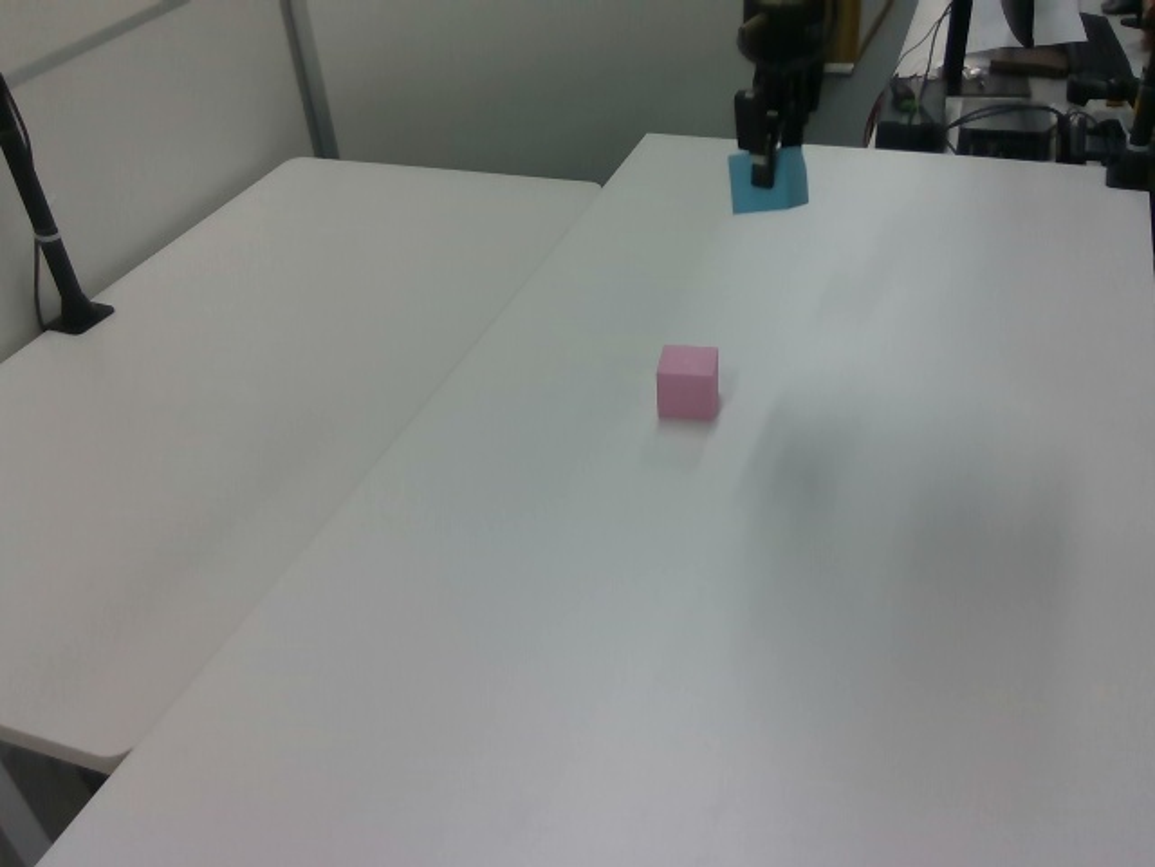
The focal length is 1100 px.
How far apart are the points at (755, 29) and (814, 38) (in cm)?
5.5
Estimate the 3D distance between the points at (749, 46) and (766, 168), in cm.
11.7
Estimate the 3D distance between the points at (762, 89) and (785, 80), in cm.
3.4
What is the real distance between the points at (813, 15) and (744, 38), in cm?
6.6
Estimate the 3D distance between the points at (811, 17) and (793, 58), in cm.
3.8
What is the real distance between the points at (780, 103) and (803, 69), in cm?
5.3
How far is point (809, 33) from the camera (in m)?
0.995
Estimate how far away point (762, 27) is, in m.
0.995
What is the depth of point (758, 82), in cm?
102.6
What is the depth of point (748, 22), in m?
1.005
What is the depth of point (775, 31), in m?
0.990
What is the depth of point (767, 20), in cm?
100.1
